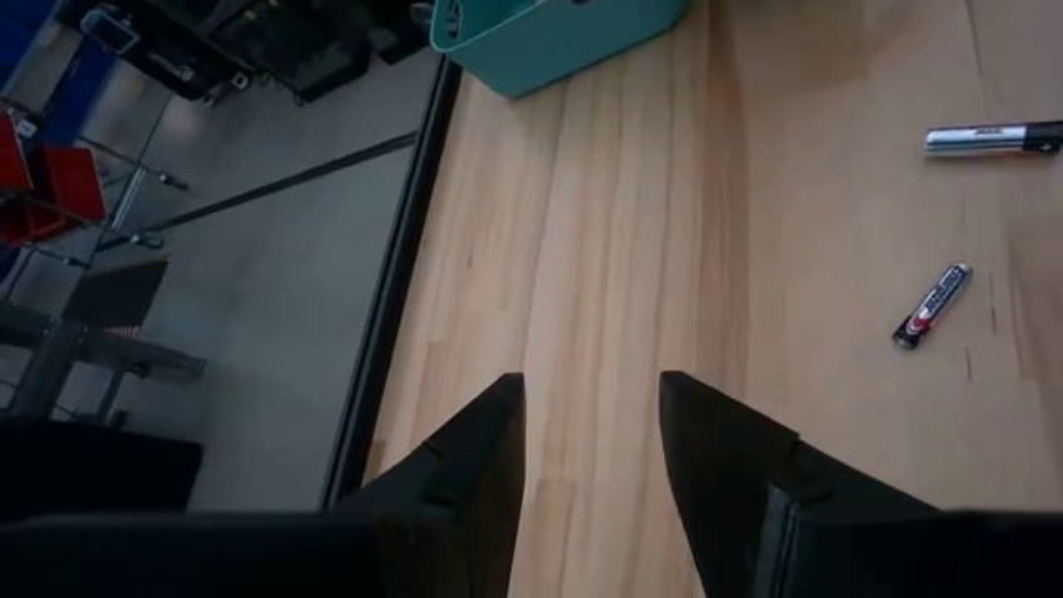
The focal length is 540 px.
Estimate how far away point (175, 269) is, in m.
2.937
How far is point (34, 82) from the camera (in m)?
3.781
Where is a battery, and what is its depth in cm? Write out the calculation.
Pixel: (917, 324)
Endpoints: (900, 346), (964, 264)
Apparent size = sqrt((964 - 900)^2 + (346 - 264)^2) = 104 px
Actual size ≈ 4.7 cm
Depth = focal length * actual size / apparent size = 540 * 4.7 / 104 = 24.4 cm
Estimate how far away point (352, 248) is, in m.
2.043
